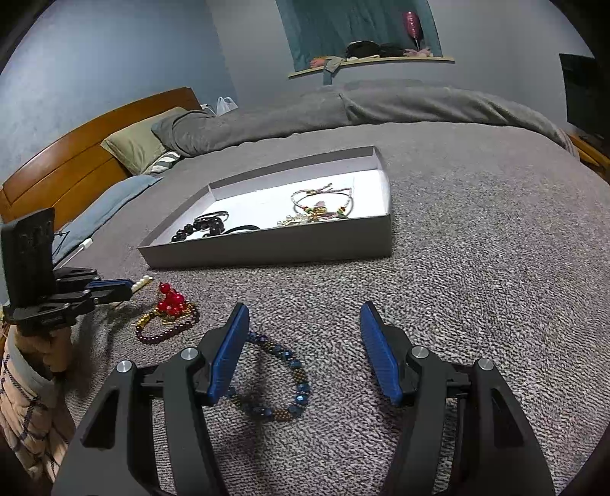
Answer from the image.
What's the distance from my viewpoint to the grey blanket at <477, 275> (meters)? Leave out the unit. 0.124
Estimate the distance between the camera and the spot at pixel <350, 223>. Give it in meters. Leave out the unit. 0.157
How far is the spot at pixel <231, 81> from me, looking through this camera (meters)? Leave out the unit. 1.989
Estimate how far from the lens the spot at pixel <187, 205> is. Give it in meters. Leave out the unit. 0.342
The spot at pixel <466, 357> is how far from the camera (meters)? Leave out the unit. 0.092
